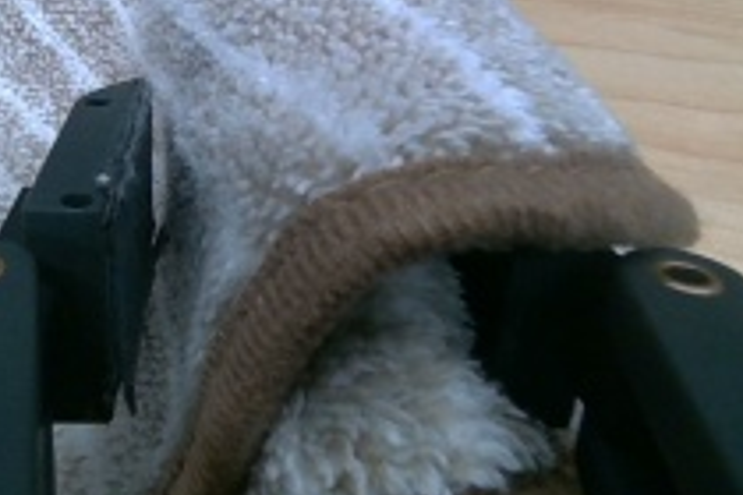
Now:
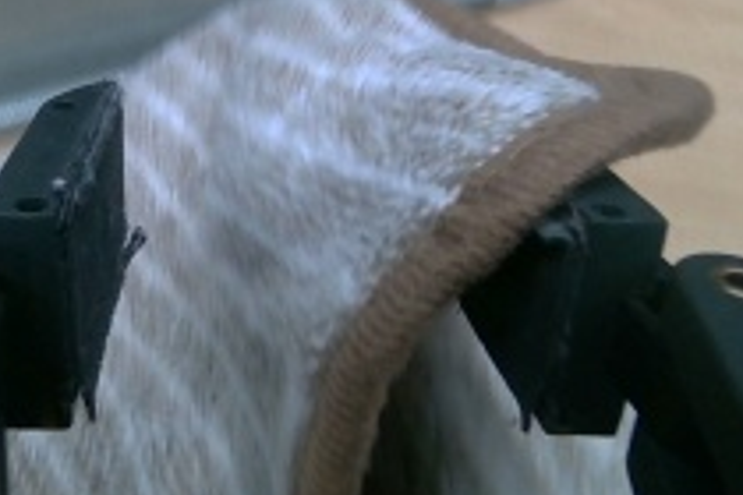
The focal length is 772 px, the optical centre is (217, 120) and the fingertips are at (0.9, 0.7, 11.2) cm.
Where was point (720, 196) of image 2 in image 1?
[731, 19]
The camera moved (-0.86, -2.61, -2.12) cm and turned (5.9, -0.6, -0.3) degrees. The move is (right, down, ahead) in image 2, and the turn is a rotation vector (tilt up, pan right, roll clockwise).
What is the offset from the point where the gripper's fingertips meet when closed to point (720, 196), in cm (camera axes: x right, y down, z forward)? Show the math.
In image 1: (731, 19)
Lens distortion: small
With the camera's turn undone = (731, 19) rotated by (-5.9, 0.6, 0.3) degrees = (739, 101)
Disparity in y = 101 − 196 = -95 px
Pixels from centre = 101 − 120 = -19 px
Depth = (focal length × move down − pixels from centre × move ahead) / disparity = (772 × (-2.61) − (-19) × (-2.12)) / (-95) = (-2014.92 − 40.28) / (-95) = -2055.2 / (-95) = 21.6 cm
Right of the camera = (x − centre x) × depth / focal length = (720 − 217) × 21.6 / 772 = 14.1 cm
Down from the camera = (y − centre y) × depth / focal length = (196 − 120) × 21.6 / 772 = 2.1 cm
Offset = (right, down, depth) − fingertips = (14.1, 2.1, 21.6) − (0.9, 0.7, 11.2) = (13.2, 1.4, 10.4) cm
Between the fingers? no
